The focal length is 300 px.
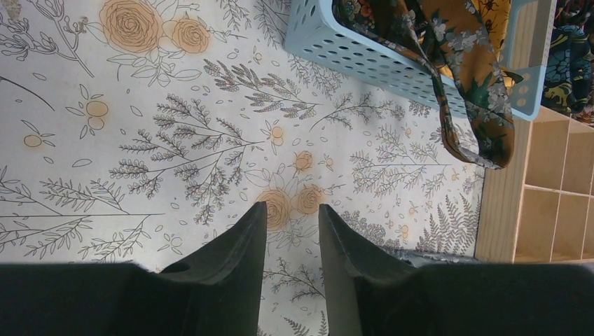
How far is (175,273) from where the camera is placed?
0.070 m

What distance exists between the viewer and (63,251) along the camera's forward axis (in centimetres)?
20.5

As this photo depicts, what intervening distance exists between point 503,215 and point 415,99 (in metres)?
0.214

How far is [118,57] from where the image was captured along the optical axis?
0.212 meters

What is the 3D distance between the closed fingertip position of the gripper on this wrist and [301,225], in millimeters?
149

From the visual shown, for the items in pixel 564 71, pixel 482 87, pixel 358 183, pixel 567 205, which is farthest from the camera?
pixel 567 205

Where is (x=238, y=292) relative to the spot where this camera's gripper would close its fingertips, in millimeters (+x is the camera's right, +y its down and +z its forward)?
(-13, 13, -72)

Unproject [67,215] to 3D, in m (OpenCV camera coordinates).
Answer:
(-0.159, 0.031, 0.204)

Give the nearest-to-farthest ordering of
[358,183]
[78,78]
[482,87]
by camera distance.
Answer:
1. [78,78]
2. [482,87]
3. [358,183]

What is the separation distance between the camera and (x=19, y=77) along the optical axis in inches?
7.40

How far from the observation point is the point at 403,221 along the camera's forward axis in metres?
0.362

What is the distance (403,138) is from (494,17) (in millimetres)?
189

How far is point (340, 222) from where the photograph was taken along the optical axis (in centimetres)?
11.5

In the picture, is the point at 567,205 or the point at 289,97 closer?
the point at 289,97

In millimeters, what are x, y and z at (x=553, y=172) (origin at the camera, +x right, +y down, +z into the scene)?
(387, 2, 453)

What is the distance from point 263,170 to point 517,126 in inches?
14.13

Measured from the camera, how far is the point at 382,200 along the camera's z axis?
1.129 ft

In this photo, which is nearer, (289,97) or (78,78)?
(78,78)

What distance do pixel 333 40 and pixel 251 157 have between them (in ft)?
0.381

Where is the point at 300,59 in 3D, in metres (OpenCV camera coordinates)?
(0.002, -0.105, 0.282)

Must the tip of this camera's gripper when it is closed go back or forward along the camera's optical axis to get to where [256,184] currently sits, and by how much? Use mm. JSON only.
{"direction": "forward", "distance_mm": 120}

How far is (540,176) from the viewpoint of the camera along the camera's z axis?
464 millimetres

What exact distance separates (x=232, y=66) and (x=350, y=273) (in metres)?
0.225

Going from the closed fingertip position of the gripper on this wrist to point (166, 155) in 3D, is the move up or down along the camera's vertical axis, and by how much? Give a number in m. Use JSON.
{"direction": "up", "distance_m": 0.031}

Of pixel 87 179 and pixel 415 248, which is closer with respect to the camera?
pixel 87 179

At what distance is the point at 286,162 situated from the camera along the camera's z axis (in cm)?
28.2

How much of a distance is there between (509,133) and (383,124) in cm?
12.2
